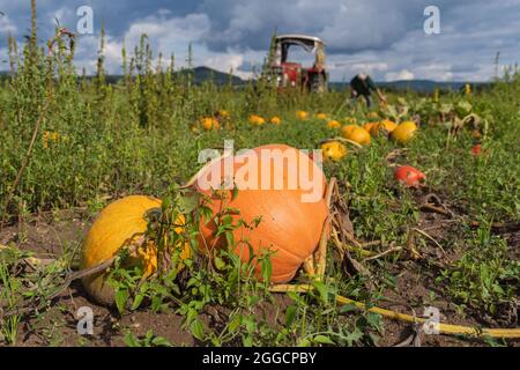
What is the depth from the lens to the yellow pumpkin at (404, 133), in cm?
581.2
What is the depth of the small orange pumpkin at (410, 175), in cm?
386.3
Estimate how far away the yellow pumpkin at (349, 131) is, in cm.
584.4
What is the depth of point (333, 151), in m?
4.60
